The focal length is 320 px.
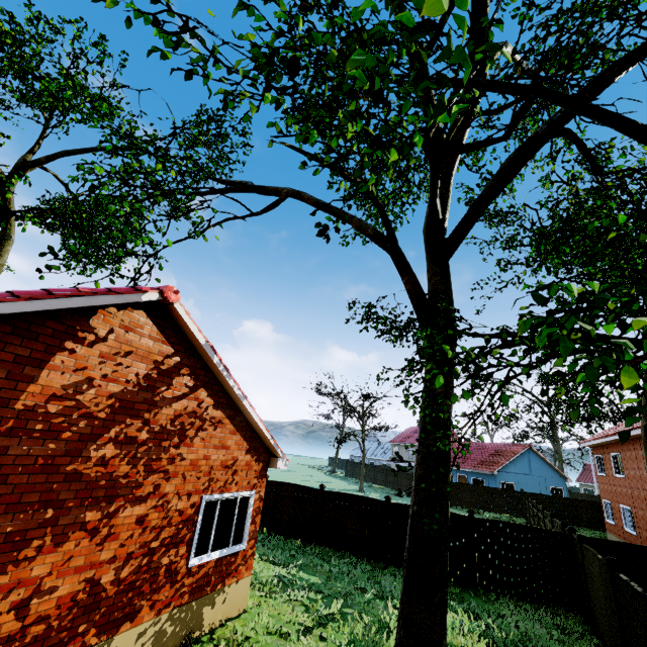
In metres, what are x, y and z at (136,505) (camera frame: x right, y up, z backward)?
(-3.57, -3.49, -6.19)

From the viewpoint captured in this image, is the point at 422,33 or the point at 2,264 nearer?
the point at 422,33

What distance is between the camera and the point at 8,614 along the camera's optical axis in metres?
4.48

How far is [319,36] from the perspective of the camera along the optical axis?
3.65 m

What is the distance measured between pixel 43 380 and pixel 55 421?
0.67 metres

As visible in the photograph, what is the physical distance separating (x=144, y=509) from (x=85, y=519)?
42.7 inches

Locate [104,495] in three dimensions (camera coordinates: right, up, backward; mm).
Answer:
(-3845, -3028, -5684)

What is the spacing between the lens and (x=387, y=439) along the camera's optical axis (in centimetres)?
7300

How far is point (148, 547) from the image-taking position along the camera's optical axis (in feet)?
20.8

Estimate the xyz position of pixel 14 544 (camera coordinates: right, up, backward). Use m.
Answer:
(-4.38, -3.13, -4.59)

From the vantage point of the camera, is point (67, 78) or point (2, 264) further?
point (2, 264)

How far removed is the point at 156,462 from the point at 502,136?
9906 mm

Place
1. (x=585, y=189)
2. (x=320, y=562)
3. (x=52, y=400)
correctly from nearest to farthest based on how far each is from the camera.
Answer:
(x=52, y=400), (x=585, y=189), (x=320, y=562)

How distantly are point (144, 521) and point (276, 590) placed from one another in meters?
5.91

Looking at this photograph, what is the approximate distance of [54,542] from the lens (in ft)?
16.4

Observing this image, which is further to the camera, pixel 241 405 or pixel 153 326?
pixel 241 405

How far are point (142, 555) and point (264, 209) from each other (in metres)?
9.51

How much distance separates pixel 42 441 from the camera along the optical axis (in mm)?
4953

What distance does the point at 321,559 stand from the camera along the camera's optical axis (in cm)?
1316

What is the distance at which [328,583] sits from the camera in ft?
35.7

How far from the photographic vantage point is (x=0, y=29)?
19.4m

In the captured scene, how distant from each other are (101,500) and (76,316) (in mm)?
3222

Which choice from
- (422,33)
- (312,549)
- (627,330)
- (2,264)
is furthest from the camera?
(2,264)
